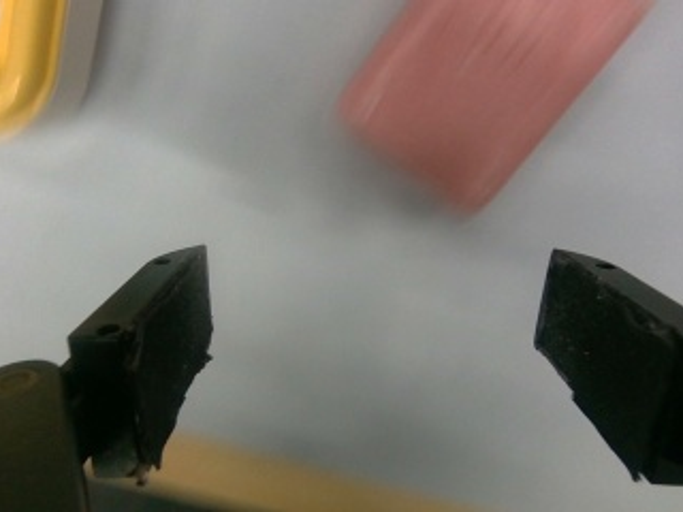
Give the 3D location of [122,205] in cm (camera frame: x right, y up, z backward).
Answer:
(-7.5, 1.7, -15.5)

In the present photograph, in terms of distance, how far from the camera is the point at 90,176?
0.15 m

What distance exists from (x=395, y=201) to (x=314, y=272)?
38mm

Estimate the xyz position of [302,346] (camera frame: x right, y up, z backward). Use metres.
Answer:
(-0.015, -0.034, -0.175)

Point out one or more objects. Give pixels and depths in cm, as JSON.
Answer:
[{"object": "pink soap bar", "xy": [489, 90], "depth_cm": 12.6}]

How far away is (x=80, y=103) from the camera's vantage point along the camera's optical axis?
13.4 centimetres

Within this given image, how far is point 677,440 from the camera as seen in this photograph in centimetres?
6.9

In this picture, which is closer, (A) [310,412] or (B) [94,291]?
(B) [94,291]

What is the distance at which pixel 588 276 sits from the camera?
8.5 centimetres

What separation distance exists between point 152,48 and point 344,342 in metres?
0.12

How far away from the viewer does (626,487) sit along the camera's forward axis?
20.6 cm

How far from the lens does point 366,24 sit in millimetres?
146

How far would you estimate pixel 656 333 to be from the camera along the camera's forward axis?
69 mm

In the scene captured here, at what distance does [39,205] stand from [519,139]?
0.507ft

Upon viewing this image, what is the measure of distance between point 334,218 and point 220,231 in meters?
0.04

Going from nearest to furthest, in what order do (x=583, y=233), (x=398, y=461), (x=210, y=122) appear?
(x=210, y=122), (x=583, y=233), (x=398, y=461)

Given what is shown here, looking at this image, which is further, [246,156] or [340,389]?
[340,389]

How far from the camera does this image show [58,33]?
0.11m
